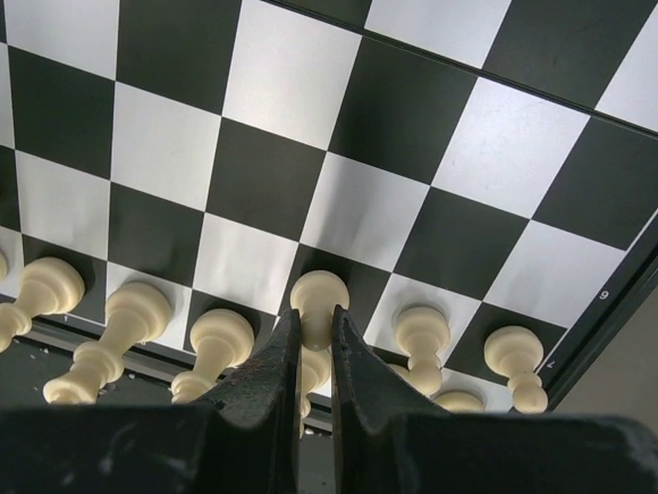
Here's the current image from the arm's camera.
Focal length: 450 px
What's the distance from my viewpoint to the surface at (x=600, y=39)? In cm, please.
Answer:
about 12.1 cm
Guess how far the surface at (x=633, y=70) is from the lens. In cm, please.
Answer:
about 12.3 cm
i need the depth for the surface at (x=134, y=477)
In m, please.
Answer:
about 0.031 m
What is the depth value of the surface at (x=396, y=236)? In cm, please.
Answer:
about 15.5 cm
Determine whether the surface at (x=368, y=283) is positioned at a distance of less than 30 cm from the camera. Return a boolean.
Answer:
true
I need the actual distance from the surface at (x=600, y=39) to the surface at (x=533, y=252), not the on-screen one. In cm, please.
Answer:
about 6.6 cm
